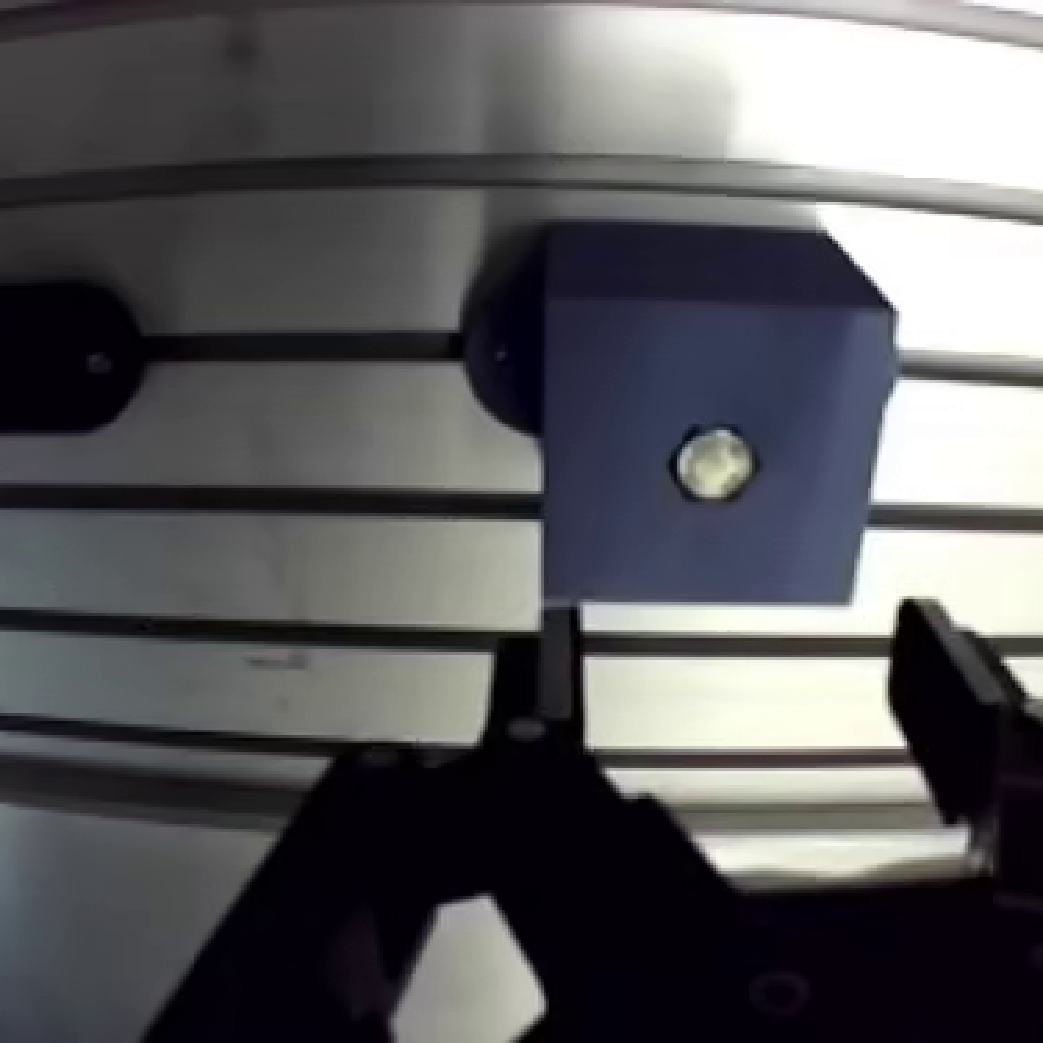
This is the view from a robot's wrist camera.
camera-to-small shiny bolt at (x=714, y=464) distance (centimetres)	23.0
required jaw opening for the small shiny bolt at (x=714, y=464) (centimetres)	1.8
